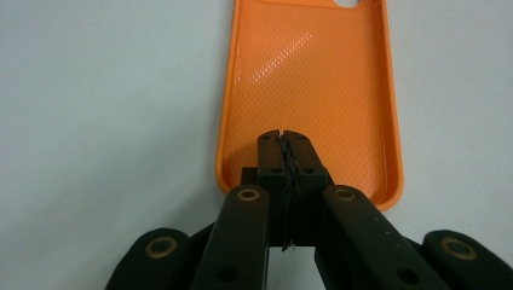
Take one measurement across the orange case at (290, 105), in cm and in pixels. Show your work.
Physical span ≈ 7.8 cm
Edges: (223, 105), (395, 105)
Apparent span = 395 − 223 = 172 px
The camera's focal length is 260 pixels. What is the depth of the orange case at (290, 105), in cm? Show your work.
Depth = focal length × physical span / apparent span = 260 × 7.8 / 172 = 11.8 cm
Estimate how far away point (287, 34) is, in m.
0.135
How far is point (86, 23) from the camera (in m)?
0.136
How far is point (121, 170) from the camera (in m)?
0.111
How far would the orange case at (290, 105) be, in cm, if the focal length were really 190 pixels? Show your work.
Depth = focal length × physical span / apparent span = 190 × 7.8 / 172 = 8.6 cm
